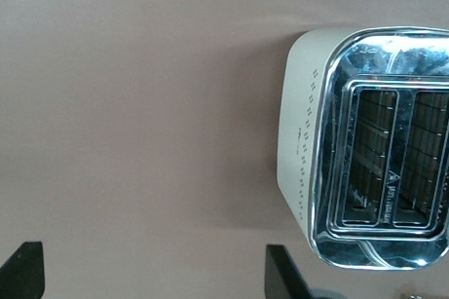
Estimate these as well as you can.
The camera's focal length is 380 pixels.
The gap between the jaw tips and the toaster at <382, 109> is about 29.3 cm.
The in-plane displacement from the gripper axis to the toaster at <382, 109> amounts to 20.6 cm right and 4.2 cm up.
